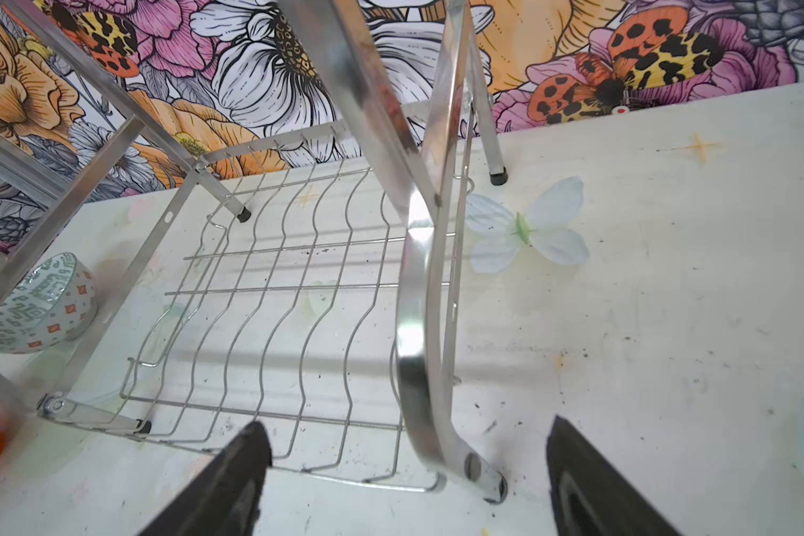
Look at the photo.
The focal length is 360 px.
**Question:** what's the forward distance to the dish rack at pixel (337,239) from the fingertips along the approach axis
**Answer:** 0.263 m

**Question:** Gripper aimed at the dish rack, within 0.05 m? Return a boolean.
**Answer:** False

